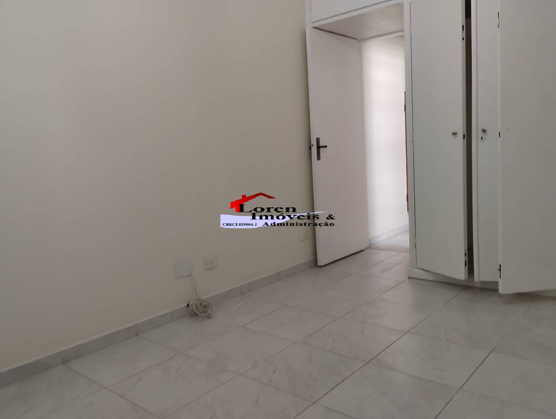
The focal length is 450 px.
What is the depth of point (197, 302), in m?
2.94
